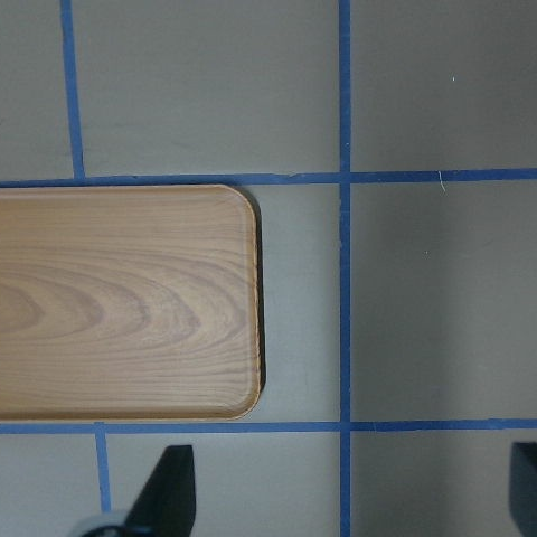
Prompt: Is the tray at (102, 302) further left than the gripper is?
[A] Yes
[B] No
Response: [A] Yes

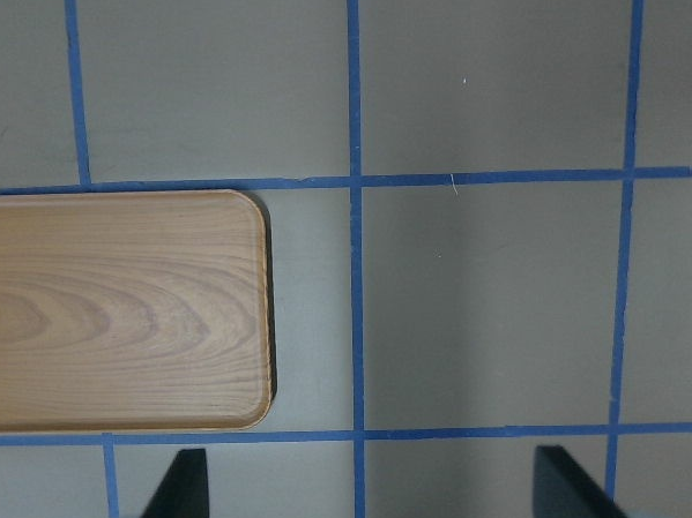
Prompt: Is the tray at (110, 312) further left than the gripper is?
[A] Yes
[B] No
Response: [A] Yes

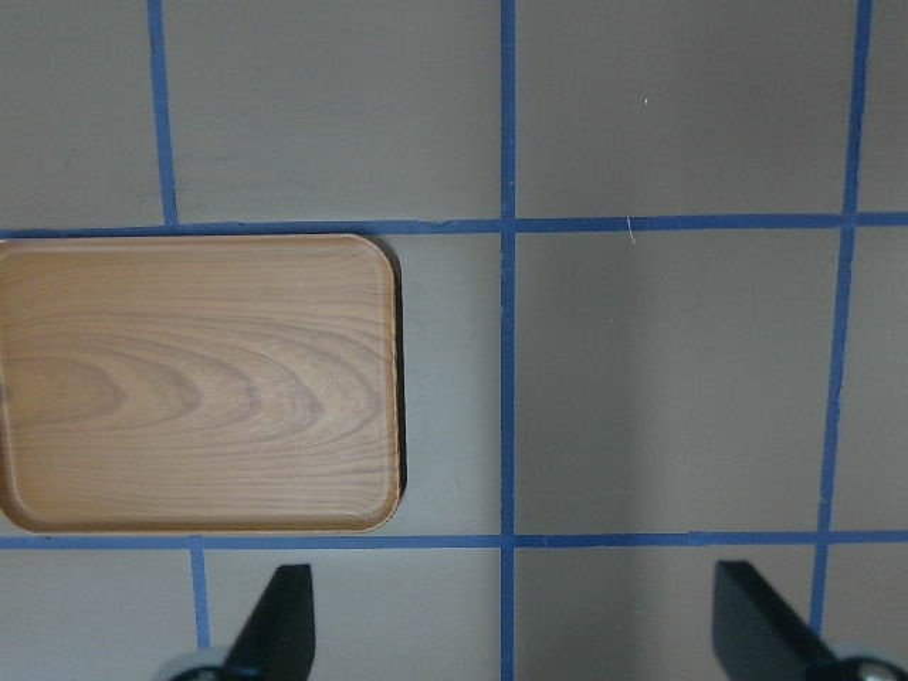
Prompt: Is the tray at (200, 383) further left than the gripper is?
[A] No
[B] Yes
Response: [B] Yes

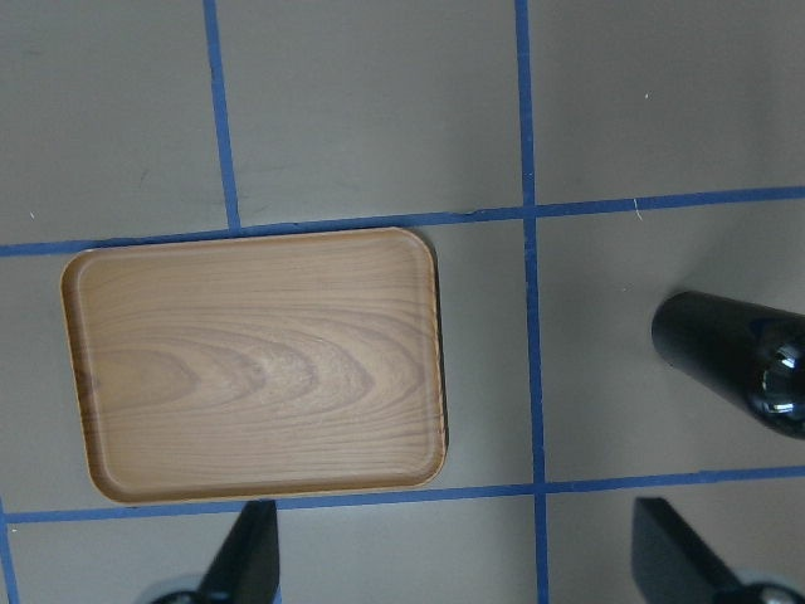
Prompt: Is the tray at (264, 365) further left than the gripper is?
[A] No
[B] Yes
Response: [B] Yes

